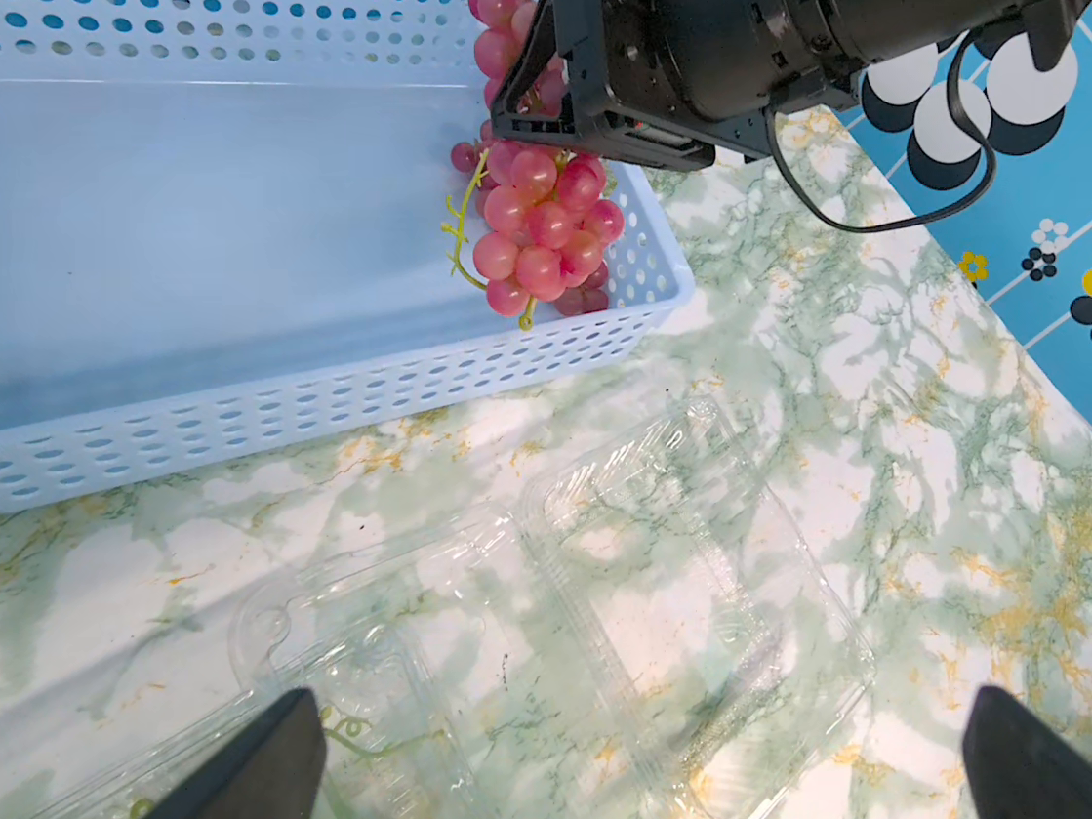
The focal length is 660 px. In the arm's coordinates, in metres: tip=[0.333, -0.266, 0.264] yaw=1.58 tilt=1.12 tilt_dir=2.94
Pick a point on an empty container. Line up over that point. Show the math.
Empty container: pixel (676, 612)
Where the gripper would land: (405, 800)
Error right in the image ≈ 0.132 m
Error up in the image ≈ 0.086 m
Image right, in the arm's axes = (cos(yaw), sin(yaw)) = (cos(1.58), sin(1.58)) = (-0.009, 1.000)
Image up, in the arm's axes = (-sin(yaw), cos(yaw)) = (-1.000, -0.009)
Move = error right × image right + error up × image up = 0.132 × (-0.009, 1.000) + 0.086 × (-1.000, -0.009) = (-0.087, 0.131) m
Goal = tip + move = (0.333, -0.266) + (-0.087, 0.131) = (0.246, -0.135) m
Distance to move = √((-0.087)² + 0.131²) = 0.157 m
Already lined up (within 0.02 m)? 0.157 ≥ 0.02, so no
